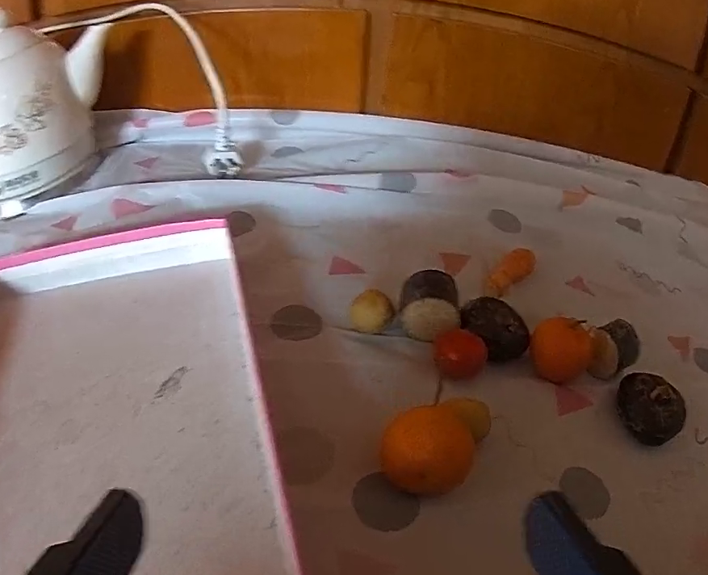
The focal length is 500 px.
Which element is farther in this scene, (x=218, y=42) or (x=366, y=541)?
(x=218, y=42)

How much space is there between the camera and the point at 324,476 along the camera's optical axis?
21.1cm

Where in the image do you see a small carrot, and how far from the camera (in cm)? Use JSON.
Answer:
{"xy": [512, 269], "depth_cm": 34.5}

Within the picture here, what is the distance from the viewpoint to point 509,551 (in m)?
0.19

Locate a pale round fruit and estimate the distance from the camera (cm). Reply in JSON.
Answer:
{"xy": [372, 310], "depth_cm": 27.8}

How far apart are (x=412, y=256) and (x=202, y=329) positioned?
0.527 feet

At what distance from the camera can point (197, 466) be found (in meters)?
0.20

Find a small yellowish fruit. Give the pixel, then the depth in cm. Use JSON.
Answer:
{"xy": [471, 415], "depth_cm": 22.5}

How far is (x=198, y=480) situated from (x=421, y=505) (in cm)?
10.0

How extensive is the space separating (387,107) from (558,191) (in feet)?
0.68

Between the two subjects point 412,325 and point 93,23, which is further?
point 93,23

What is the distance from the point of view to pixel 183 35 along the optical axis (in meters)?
0.46

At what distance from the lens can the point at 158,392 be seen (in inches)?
9.29

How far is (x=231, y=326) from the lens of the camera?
277 millimetres

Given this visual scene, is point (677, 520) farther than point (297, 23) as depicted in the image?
No

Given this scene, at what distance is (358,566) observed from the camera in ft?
0.58

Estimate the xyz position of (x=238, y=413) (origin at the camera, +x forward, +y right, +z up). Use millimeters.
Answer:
(230, -56, -61)

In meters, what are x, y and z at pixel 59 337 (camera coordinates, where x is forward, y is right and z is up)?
(0.260, -0.177, -0.026)

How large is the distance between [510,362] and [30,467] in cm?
27.0

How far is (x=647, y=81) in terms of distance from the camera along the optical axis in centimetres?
47.1

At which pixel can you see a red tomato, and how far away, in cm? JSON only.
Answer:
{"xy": [459, 352], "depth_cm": 25.8}
